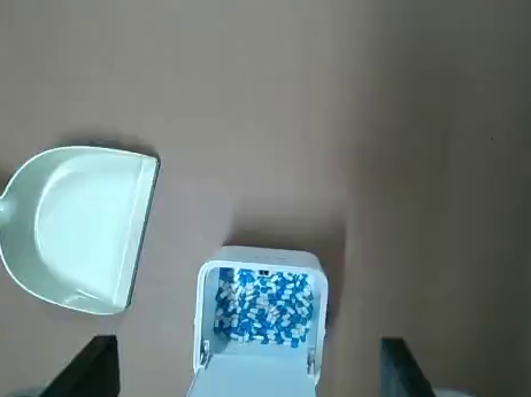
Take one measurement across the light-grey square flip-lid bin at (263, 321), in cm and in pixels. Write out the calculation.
True span ≈ 14.8 cm
Edges: (195, 331), (323, 344)
Span in pixels = √((323 - 195)² + (344 - 331)²) = 129 px
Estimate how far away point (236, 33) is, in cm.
60.0
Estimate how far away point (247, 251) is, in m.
0.58
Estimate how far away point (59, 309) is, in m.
0.64
